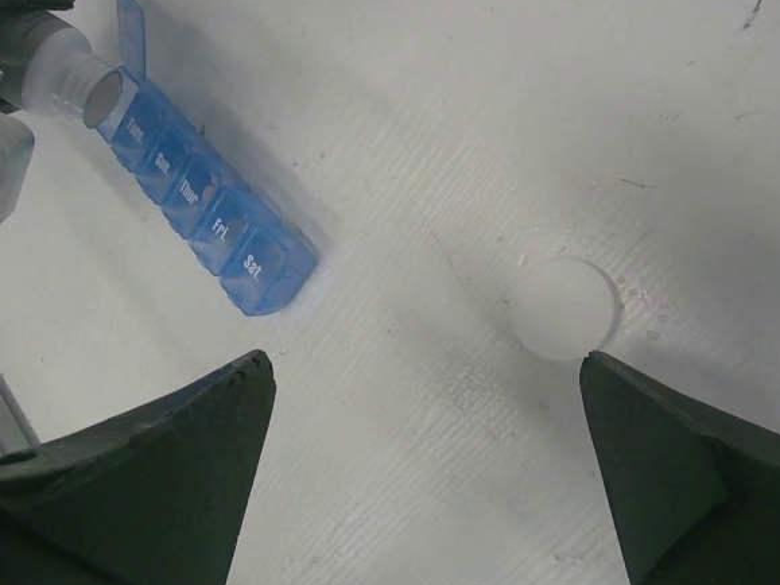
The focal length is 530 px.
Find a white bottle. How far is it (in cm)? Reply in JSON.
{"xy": [55, 76], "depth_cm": 25.7}
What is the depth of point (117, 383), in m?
0.313
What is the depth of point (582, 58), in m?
0.203
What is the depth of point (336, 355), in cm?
24.7
